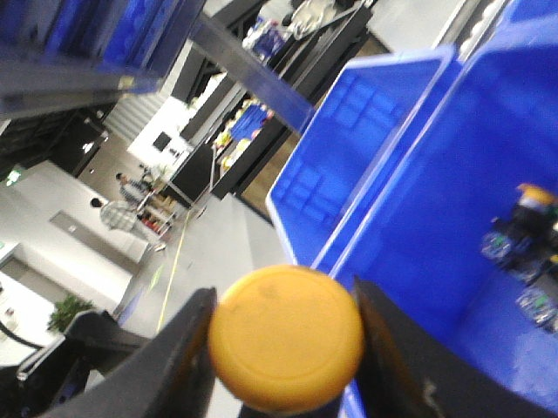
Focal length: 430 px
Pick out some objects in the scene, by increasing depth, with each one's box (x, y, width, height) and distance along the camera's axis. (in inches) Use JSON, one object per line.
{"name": "orange bottle cap", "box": [518, 184, 40, 22], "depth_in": 15.8}
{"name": "blue plastic bin", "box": [330, 23, 228, 389], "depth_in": 17.2}
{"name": "blue plastic bin", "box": [268, 46, 192, 220], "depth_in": 35.1}

